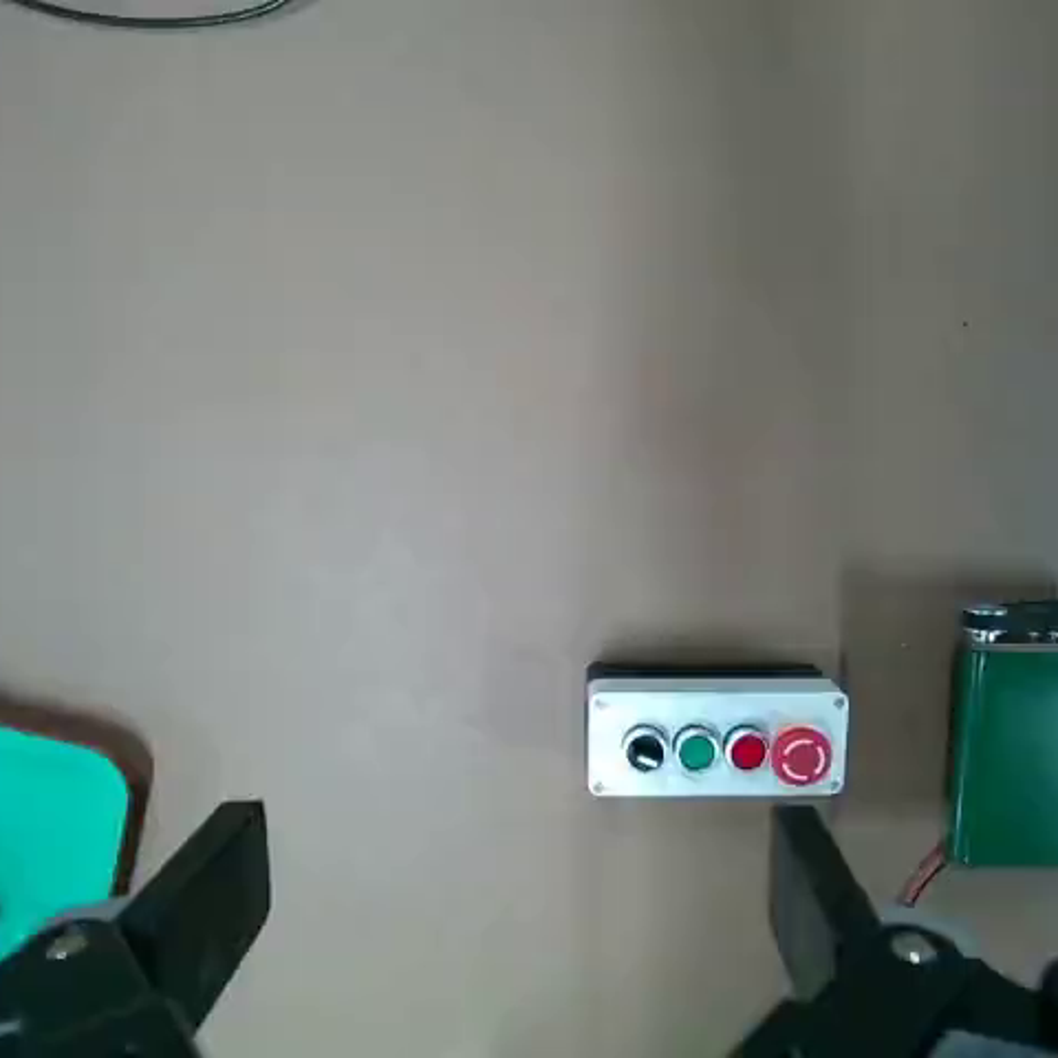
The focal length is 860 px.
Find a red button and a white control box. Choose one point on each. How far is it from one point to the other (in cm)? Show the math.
Red button: pixel (803, 750), depth ≈ 54.6 cm
White control box: pixel (666, 737), depth ≈ 55.7 cm
Offset across the image ≈ 8.6 cm
Depth offset = 55.7 − 54.6 = 1.1 cm
Distance = √(offset across the image² + depth offset²) = √(8.6² + 1.1²) = 8.7 cm
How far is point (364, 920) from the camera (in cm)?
65.0
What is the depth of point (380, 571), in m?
0.610
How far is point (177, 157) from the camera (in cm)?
56.6
